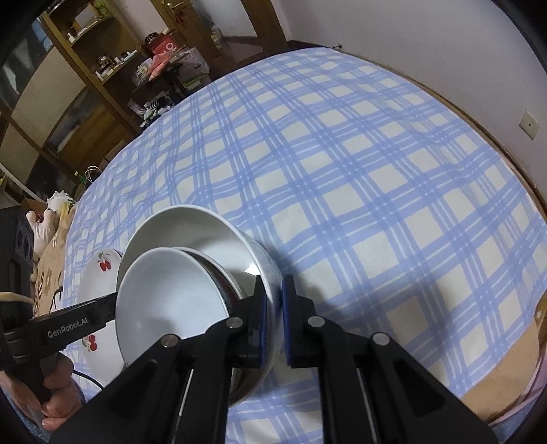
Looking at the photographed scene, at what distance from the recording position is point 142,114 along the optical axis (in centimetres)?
112.0

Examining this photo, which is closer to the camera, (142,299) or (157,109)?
(142,299)

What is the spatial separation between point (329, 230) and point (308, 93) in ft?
0.723

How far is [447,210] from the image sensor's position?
136 mm

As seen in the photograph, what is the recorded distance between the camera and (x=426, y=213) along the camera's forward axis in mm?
143

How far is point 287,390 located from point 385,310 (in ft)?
0.319

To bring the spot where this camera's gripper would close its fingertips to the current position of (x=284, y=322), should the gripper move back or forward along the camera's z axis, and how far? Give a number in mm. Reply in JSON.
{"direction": "back", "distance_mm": 45}

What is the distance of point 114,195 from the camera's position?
1.142ft

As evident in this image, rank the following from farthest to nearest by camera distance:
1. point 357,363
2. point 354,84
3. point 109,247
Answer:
point 109,247 > point 354,84 > point 357,363

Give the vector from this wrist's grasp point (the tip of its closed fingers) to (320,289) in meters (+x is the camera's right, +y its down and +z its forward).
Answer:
(0.035, 0.011, 0.022)

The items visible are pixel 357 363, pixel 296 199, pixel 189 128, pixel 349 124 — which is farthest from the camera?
pixel 189 128

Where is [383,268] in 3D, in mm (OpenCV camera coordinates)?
(84, 32, 141)

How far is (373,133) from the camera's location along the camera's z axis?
0.648 feet

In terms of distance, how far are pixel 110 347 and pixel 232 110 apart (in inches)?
16.26

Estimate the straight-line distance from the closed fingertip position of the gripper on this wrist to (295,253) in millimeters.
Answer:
46

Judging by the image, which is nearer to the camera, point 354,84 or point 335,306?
point 335,306

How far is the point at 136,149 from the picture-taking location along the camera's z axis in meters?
0.404

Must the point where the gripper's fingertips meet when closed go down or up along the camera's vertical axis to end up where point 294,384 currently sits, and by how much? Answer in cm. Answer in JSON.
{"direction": "down", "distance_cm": 8.6}

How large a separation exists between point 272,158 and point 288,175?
0.113 ft

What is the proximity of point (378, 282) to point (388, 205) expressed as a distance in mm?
67

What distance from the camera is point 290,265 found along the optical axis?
167 millimetres

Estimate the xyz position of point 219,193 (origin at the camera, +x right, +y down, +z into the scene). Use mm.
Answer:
(-59, -37, 229)

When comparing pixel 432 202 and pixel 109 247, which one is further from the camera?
pixel 109 247

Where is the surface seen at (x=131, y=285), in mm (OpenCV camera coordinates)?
(-107, 45, 130)

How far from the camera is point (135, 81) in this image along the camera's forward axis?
0.927m

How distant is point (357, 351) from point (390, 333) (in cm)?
8.2

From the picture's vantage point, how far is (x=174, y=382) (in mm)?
49
